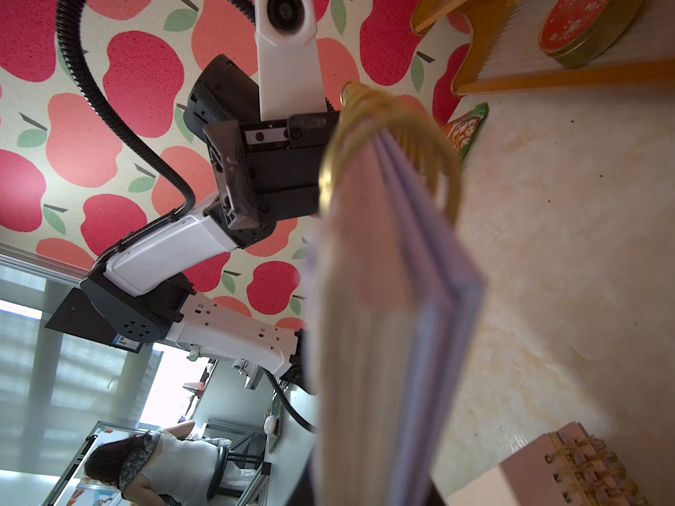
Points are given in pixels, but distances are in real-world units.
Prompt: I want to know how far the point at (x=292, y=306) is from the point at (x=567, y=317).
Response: It comes to 29.9 inches.

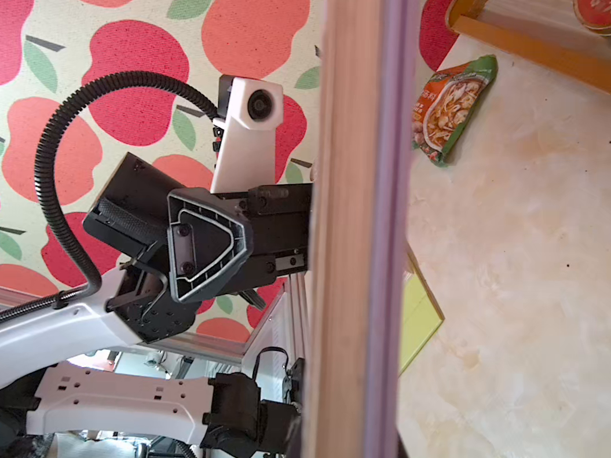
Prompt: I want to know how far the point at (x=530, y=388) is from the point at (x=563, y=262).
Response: It comes to 3.8 inches.

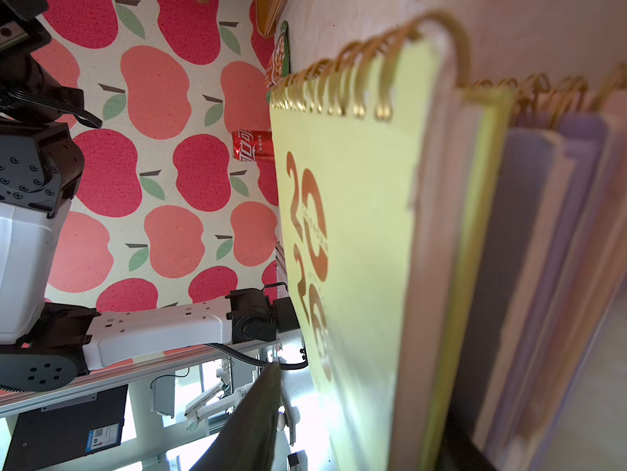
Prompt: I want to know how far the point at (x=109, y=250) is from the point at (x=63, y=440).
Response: It comes to 20.6 inches.

